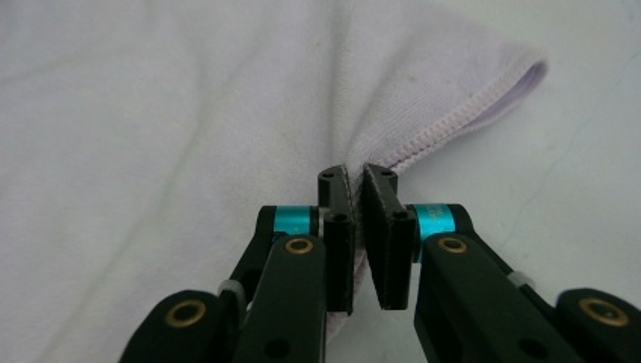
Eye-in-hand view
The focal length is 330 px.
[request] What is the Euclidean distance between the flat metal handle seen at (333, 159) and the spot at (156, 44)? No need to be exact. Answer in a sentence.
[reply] I can't answer that: there isn't a flat metal handle in the photo.
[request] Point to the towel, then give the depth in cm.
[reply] (189, 99), 18 cm
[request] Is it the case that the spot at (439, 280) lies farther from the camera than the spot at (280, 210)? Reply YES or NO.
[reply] NO
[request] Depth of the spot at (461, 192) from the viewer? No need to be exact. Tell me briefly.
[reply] Roughly 13 cm from the viewpoint.
